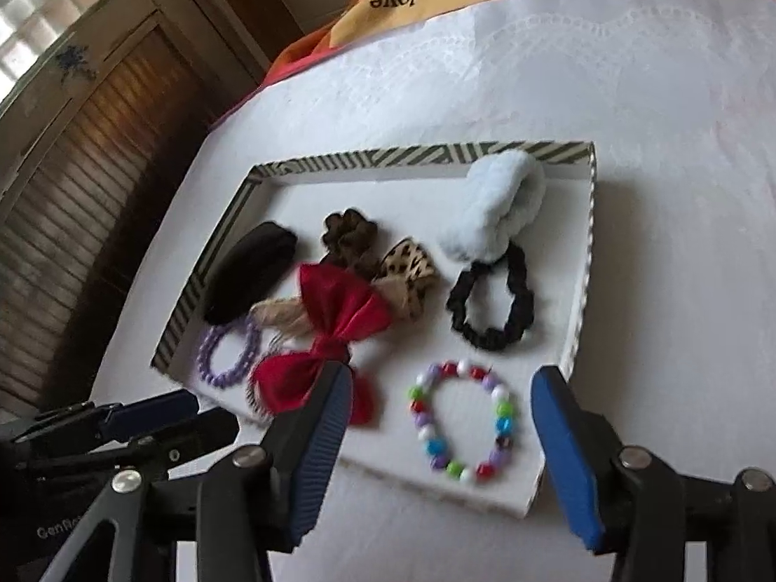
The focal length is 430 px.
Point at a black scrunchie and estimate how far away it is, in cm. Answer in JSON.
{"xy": [493, 339], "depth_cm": 23.9}
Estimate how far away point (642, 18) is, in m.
0.286
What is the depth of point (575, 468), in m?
0.079
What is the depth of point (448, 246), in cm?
27.2
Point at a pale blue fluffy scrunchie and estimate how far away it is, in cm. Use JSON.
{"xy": [505, 187], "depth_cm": 25.8}
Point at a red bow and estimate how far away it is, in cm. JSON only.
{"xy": [345, 310], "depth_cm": 26.0}
